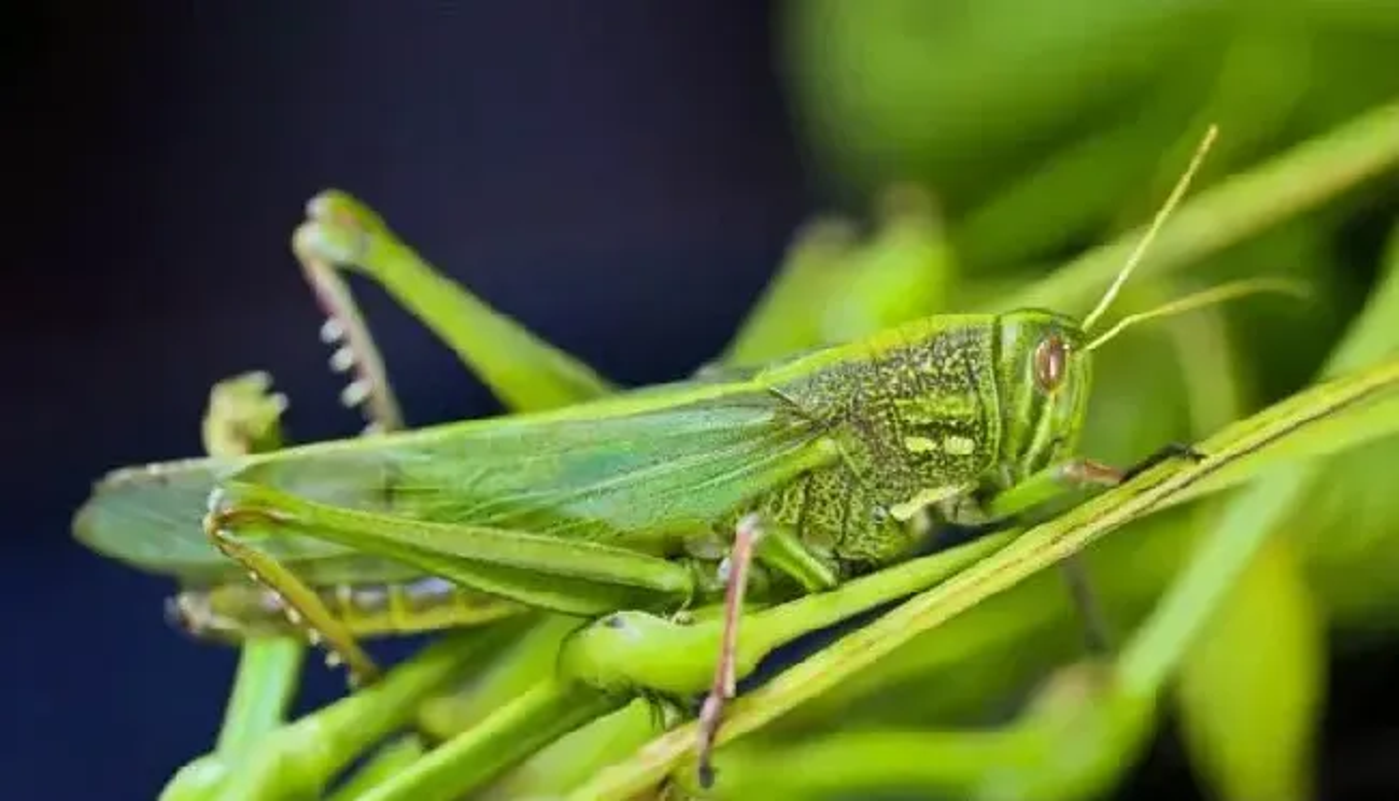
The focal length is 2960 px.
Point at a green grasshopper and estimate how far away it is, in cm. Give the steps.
Location: (663, 474)
Endpoints: (87, 535), (1258, 285)
Size in pixels = sqrt((1258 - 87)^2 + (535 - 285)^2) = 1197 px
Physical size: about 6.4 cm
Depth = focal length * physical size / size in pixels = 2960 * 6.4 / 1197 = 15.8 cm
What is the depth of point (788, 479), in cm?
15.9
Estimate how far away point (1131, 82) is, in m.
0.208
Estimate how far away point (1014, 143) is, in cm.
22.0
